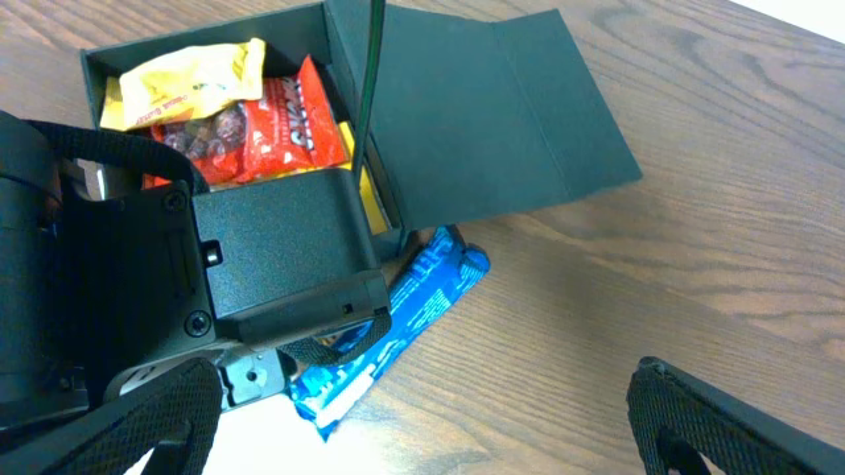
If detections are sorted by top-left-origin y in descending order, which comes first, the blue packet at 450,265 or the small yellow packet at 182,86?
=> the blue packet
Suppose the image is a map with north at the bottom. Is the small yellow packet at 182,86 north of the blue packet at 450,265?
=> no
If the image were spun a whole turn in its own plane, would the blue packet at 450,265 lie to the left or right of the small yellow packet at 182,86?
=> right
